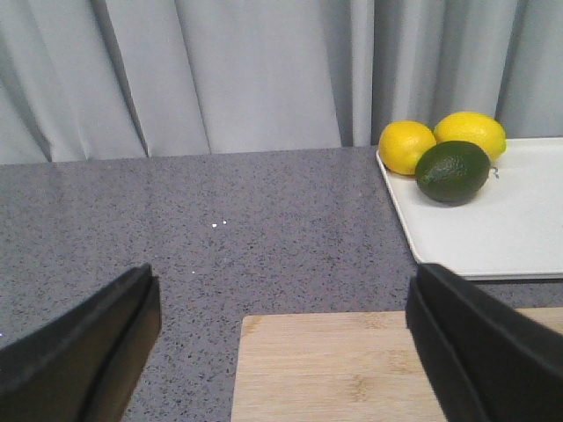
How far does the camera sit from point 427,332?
100 millimetres

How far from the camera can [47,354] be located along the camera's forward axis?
0.068m

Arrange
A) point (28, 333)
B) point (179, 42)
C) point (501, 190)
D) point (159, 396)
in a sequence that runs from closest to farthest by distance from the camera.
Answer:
point (159, 396) < point (28, 333) < point (501, 190) < point (179, 42)

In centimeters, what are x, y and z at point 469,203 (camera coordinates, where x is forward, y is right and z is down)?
(47.8, 20.6, 1.3)

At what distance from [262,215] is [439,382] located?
397 mm

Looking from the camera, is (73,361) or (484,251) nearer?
(73,361)

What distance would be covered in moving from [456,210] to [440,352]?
15.95 inches

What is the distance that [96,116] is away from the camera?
583 mm

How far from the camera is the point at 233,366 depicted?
0.318 meters

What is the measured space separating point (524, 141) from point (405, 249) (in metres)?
0.290

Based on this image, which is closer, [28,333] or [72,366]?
[72,366]

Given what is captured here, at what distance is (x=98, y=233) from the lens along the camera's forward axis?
1.556ft

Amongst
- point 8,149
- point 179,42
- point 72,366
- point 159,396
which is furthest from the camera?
point 8,149

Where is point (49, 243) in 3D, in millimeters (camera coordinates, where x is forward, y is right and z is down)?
(463, -247, 55)

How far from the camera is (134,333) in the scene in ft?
0.309

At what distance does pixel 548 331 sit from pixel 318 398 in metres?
0.231

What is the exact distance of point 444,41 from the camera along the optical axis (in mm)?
596

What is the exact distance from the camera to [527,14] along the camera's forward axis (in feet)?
1.910

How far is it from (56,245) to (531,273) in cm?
45.8

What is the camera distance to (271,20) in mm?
530

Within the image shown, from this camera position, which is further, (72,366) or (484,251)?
(484,251)

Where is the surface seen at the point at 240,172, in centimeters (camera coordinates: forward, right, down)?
(57.7, -5.6, -2.5)

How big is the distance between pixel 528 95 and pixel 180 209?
515mm
